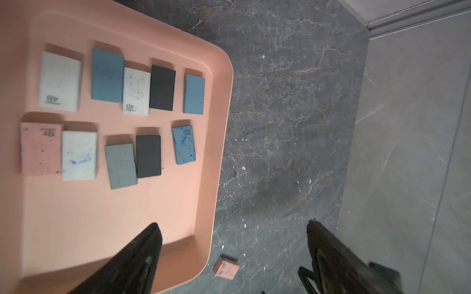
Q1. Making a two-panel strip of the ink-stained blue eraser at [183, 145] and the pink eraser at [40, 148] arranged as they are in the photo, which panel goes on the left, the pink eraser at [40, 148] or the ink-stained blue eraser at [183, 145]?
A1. The pink eraser

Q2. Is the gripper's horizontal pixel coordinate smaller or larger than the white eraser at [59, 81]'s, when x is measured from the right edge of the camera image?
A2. Smaller

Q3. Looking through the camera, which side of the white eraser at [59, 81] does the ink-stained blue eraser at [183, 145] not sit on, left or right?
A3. Left

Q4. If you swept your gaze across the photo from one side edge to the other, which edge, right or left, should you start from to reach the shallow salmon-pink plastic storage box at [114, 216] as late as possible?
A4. Right

